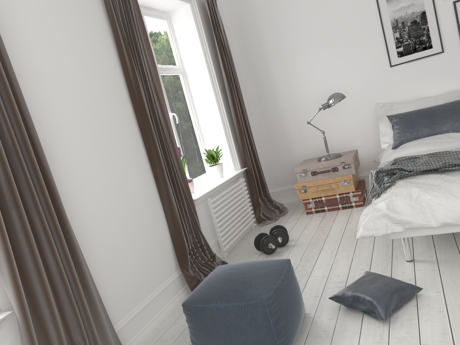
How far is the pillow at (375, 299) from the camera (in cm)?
236.0
